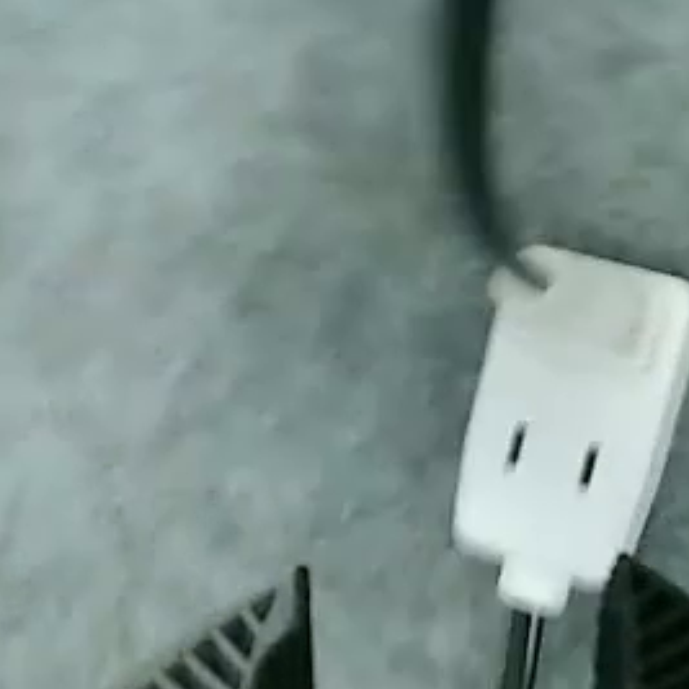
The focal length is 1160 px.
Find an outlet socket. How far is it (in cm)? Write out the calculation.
Pixel: (579, 439)
Edges: (524, 609), (608, 260)
Size in the image = √((608 - 524)² + (609 - 260)²) = 359 px
Physical size ≈ 5.9 cm
Distance from the camera = focal length × physical size / size in the image = 1160 × 5.9 / 359 = 19.1 cm
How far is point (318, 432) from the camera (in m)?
0.229
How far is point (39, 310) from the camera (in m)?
0.256
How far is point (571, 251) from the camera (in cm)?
20.5
